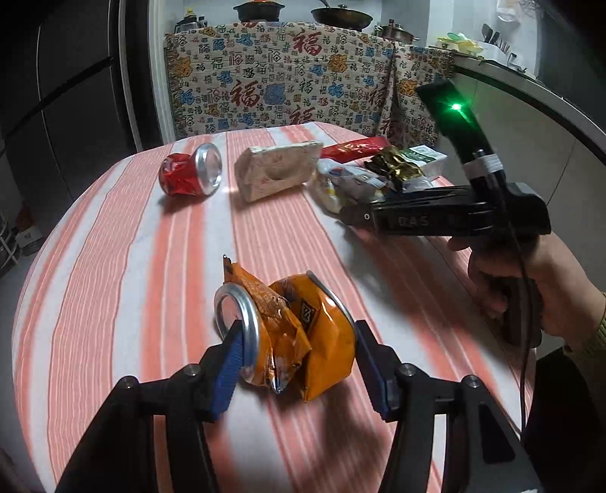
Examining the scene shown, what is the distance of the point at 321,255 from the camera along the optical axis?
0.200 metres

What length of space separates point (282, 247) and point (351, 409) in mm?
141

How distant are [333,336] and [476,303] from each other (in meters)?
0.169

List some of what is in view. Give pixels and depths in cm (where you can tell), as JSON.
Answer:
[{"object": "crushed red can", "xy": [189, 175], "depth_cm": 21.1}, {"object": "patterned cloth", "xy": [295, 83], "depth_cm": 75.0}, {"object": "crushed orange can", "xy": [288, 334], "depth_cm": 10.3}, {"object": "counter", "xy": [530, 99]}, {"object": "dark fridge", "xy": [57, 95]}]

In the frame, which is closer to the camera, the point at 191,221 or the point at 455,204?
the point at 455,204

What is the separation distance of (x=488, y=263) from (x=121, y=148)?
1.144 m

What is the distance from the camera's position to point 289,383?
12.7 centimetres

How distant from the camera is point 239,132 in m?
0.402

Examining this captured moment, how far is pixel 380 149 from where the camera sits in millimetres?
280

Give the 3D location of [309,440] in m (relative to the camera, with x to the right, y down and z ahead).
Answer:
(0.006, 0.102, 0.105)

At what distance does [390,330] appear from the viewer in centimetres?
15.4

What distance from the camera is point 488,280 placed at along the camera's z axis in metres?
0.138

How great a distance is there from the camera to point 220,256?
193 mm

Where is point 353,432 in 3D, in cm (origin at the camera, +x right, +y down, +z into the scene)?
(3.2, 10.1, 10.7)

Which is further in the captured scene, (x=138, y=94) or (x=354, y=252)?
(x=138, y=94)

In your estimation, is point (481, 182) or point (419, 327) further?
point (419, 327)

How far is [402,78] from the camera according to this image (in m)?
0.715

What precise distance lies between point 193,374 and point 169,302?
107 mm
